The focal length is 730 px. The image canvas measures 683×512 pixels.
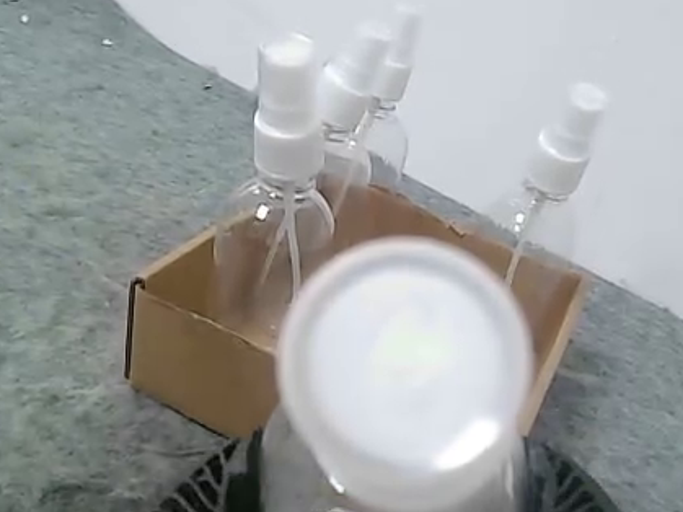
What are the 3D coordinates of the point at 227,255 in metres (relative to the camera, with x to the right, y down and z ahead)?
(-0.040, 0.000, 0.258)

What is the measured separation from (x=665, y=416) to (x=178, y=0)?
0.477 meters

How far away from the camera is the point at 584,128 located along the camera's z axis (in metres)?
0.262

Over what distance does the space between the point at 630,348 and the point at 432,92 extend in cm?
21.2

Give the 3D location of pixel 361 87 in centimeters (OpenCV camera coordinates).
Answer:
(0.8, -6.3, 28.1)

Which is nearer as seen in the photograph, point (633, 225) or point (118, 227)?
point (118, 227)

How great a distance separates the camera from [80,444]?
26.0cm

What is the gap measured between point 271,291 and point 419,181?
0.901 feet

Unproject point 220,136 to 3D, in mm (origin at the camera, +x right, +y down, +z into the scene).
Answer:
(-81, -81, 508)

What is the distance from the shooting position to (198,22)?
60.2 centimetres

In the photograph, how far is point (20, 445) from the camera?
0.832 feet

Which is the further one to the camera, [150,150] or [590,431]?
[150,150]

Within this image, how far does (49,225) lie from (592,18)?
1.028 ft

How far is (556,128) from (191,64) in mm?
404

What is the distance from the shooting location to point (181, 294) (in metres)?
0.288

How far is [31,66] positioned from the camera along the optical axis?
0.531 meters

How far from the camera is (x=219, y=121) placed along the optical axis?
1.726ft

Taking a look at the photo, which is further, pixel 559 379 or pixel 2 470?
pixel 559 379

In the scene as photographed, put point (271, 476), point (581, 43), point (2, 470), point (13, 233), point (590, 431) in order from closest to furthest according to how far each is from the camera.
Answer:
point (271, 476) < point (2, 470) < point (590, 431) < point (13, 233) < point (581, 43)

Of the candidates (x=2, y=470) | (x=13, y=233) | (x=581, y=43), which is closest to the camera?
(x=2, y=470)

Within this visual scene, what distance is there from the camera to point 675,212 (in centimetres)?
42.1

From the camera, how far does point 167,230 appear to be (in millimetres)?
392

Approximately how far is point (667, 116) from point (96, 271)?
1.030 ft
